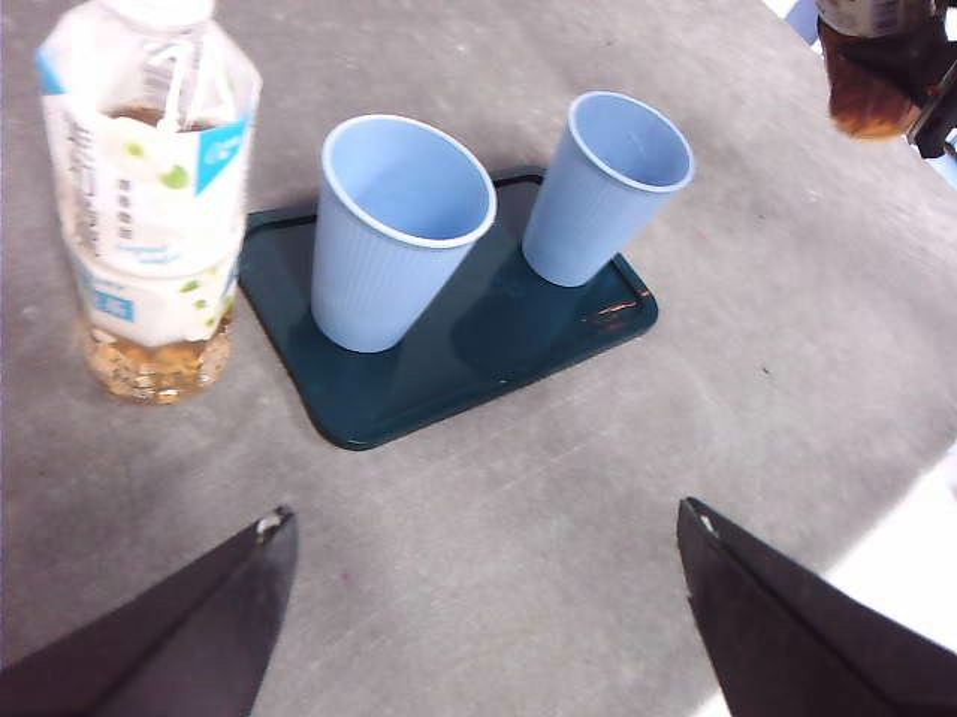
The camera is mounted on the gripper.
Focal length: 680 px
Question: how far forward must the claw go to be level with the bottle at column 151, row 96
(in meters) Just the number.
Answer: 0.115

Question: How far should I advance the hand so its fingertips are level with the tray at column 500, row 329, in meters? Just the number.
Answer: 0.309

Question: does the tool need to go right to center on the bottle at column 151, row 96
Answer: No

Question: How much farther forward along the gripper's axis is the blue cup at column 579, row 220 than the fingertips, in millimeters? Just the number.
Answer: 321

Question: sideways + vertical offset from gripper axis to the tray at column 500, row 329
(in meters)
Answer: right by 0.006, down by 0.063

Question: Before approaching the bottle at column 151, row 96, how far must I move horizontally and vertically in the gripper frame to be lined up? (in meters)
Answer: left by 0.103, up by 0.073

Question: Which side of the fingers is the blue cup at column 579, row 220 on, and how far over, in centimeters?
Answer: right by 5.5

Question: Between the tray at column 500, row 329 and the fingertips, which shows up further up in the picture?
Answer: The tray at column 500, row 329

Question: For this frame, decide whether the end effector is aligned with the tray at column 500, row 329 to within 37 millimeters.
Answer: No

